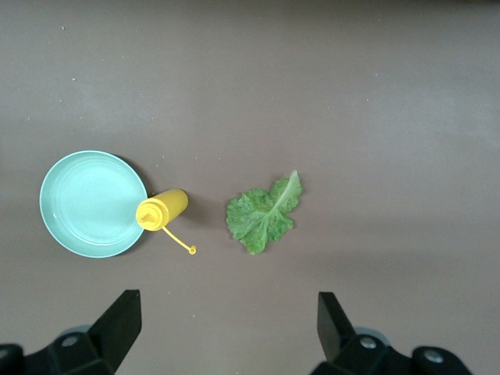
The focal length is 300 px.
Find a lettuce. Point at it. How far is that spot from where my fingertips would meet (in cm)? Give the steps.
Where the fingertips would meet: pixel (232, 299), depth ≈ 16.4 cm
Lettuce: pixel (265, 214), depth ≈ 55.2 cm
Ahead = object depth - fingertip depth = 55.2 - 16.4 = 38.8 cm
Right of the fingertips ≈ 3.5 cm
Down from the fingertips ≈ -1.3 cm
Straight-line distance = √(ahead² + right² + down²) = √(38.8² + 3.5² + (-1.3)²) = 39.0 cm
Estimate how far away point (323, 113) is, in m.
0.548
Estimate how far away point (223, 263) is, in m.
0.587
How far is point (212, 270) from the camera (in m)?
0.589
